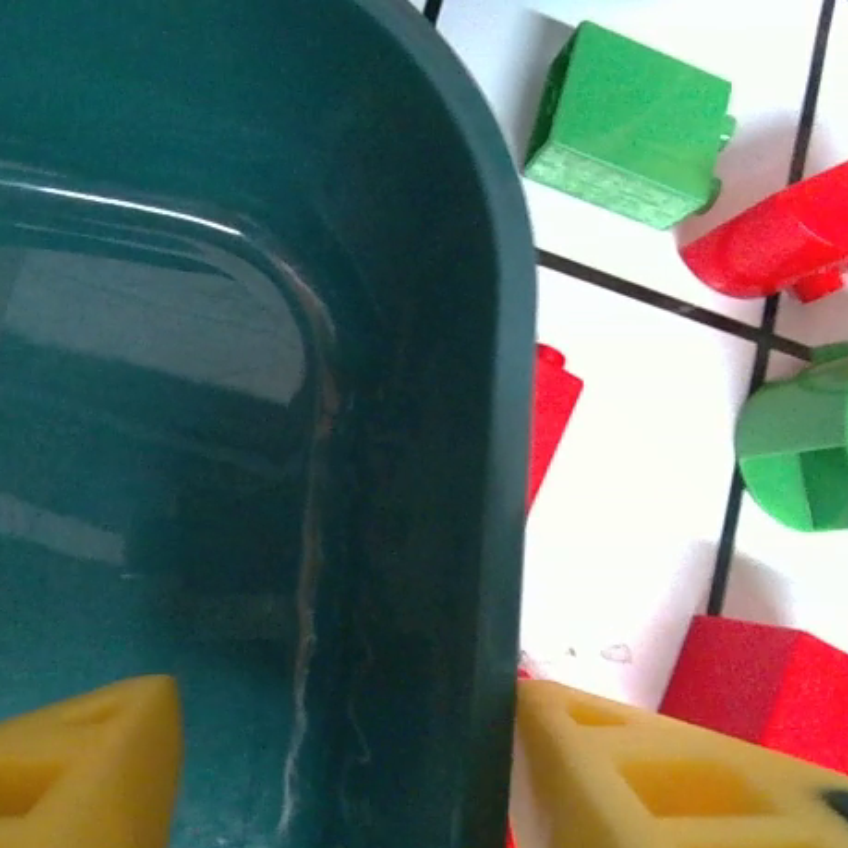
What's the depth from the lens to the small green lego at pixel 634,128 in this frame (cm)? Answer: around 15.8 cm
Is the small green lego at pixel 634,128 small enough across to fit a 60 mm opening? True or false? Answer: true
